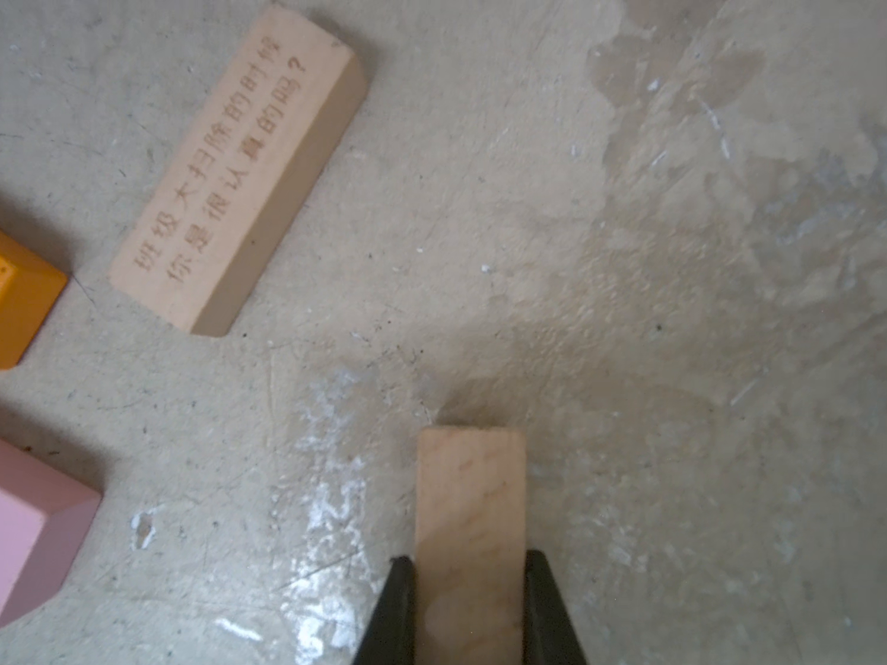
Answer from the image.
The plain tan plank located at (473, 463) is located 1.1 in from the end effector's fingertips.
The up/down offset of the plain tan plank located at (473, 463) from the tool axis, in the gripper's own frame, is 1.0 in up.
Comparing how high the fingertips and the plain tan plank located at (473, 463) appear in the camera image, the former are lower.
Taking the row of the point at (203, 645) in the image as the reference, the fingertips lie above it.
